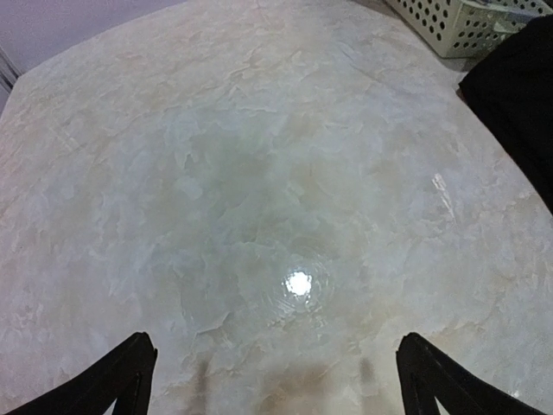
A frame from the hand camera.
If the photo were flipped vertically, which side would the black cloth seen at x=507, y=90 be on, right or left?
A. right
B. left
=> A
Within the frame, could more equal-width items be lined up side by side to the left of the black cloth seen at x=507, y=90 than to its right?
A. no
B. yes
=> B
